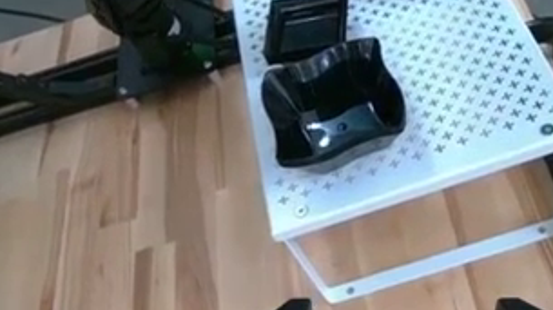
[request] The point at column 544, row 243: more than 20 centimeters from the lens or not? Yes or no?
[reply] yes
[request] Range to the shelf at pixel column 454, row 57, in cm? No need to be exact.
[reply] 43
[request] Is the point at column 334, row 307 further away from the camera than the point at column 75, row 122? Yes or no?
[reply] no
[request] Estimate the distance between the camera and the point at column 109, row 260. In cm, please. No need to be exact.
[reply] 62
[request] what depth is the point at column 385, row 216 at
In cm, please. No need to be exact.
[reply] 53
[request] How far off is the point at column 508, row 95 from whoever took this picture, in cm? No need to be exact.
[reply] 40
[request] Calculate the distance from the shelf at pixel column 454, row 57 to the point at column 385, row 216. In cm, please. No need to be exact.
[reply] 17
